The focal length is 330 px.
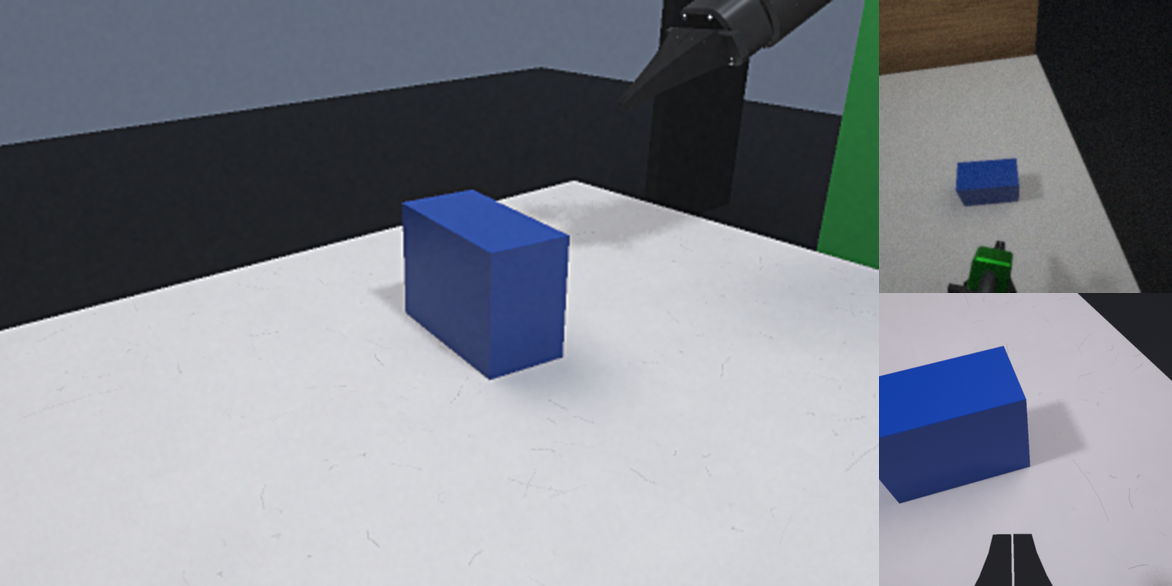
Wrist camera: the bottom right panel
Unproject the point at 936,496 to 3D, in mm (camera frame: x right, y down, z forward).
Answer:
(-77, 49, 280)

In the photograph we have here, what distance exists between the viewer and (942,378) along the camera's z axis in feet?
0.78

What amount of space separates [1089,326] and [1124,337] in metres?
0.04

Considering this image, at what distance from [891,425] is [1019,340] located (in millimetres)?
231

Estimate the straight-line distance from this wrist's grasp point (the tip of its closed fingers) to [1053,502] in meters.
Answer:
0.17

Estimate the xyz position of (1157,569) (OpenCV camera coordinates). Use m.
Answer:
(0.095, 0.093, 0.240)

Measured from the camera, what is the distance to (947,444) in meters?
0.23

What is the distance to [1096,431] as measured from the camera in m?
0.31

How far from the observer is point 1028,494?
0.28 metres

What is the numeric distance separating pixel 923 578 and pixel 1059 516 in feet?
0.37

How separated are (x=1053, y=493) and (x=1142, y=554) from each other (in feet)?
0.26

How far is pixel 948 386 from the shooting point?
0.23 m

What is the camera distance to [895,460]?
230mm

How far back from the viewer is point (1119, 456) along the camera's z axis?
0.30m

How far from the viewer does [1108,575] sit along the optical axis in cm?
23.9

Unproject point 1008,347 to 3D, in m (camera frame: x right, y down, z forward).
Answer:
(-0.020, -0.111, 0.392)

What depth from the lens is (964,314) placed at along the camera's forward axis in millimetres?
436

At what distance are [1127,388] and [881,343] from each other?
0.30 metres

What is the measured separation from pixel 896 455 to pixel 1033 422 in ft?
0.46
